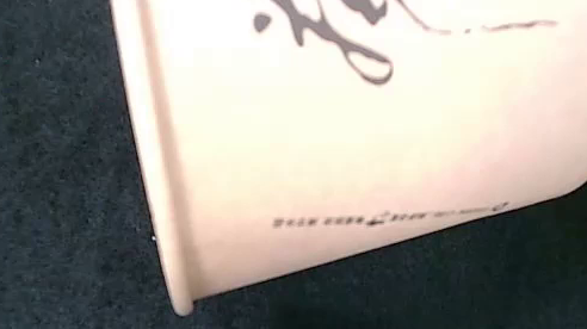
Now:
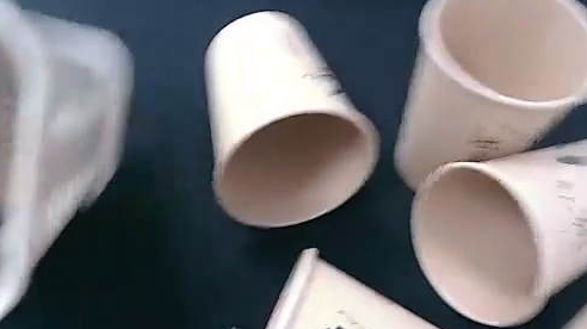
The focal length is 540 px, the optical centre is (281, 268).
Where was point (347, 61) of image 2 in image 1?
out of view
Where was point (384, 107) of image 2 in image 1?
out of view
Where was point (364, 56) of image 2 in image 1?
out of view
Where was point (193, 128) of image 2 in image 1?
out of view
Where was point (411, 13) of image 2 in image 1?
out of view
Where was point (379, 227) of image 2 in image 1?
out of view
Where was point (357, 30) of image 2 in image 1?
out of view
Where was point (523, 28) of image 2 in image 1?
out of view
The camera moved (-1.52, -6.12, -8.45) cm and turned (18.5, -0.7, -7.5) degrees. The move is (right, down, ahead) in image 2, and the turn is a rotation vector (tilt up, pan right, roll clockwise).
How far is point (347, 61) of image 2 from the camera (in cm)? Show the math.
In image 1: out of view, so can't triangulate
Depth ≈ 31.4 cm
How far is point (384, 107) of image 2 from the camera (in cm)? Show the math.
In image 1: out of view, so can't triangulate
Depth ≈ 30.0 cm
